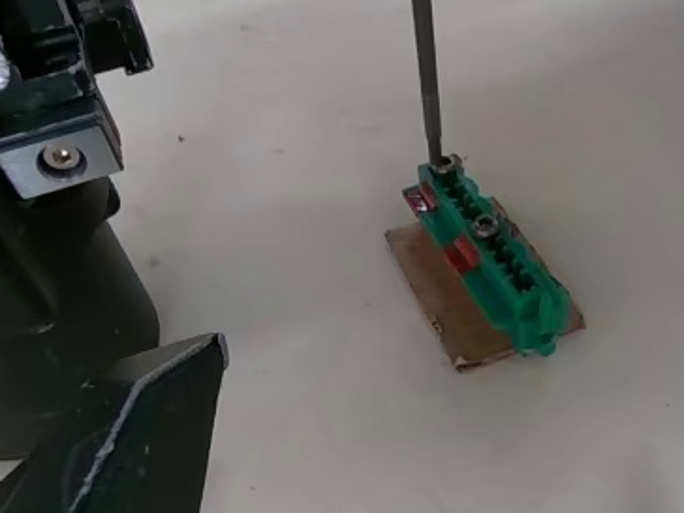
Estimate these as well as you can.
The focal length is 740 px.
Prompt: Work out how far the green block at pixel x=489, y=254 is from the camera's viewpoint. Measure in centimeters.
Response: 14.1 cm.

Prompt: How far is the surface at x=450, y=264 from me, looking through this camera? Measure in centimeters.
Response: 14.8 cm.

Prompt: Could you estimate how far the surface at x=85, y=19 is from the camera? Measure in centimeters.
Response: 12.3 cm.

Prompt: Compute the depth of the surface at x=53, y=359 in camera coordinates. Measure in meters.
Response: 0.128 m.

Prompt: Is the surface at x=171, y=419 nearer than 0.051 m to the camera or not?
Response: No.

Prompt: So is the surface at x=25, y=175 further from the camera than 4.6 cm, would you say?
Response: Yes.

